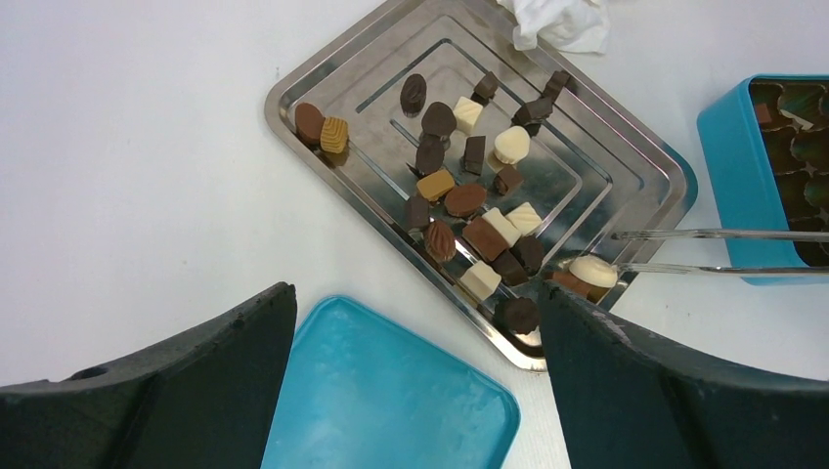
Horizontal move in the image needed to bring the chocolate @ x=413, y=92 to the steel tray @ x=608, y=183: right.
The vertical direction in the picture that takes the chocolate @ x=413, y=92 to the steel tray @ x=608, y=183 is down.
